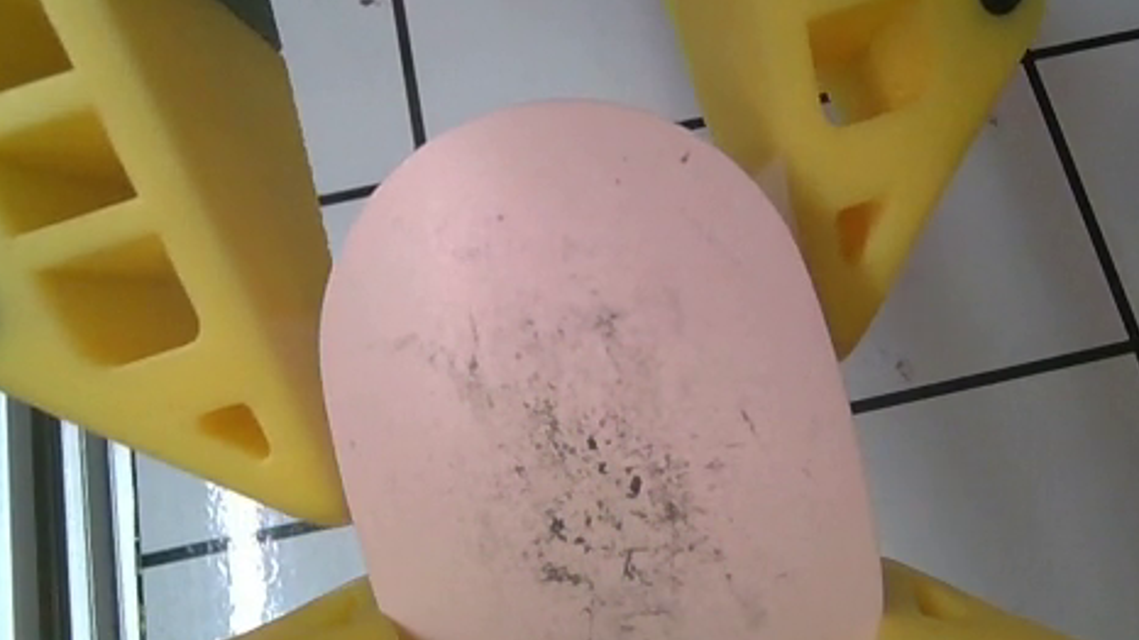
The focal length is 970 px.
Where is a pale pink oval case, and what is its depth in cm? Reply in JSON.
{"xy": [597, 445], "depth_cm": 7.2}
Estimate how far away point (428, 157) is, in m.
0.074
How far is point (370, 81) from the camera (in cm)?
32.1
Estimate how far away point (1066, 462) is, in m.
0.276
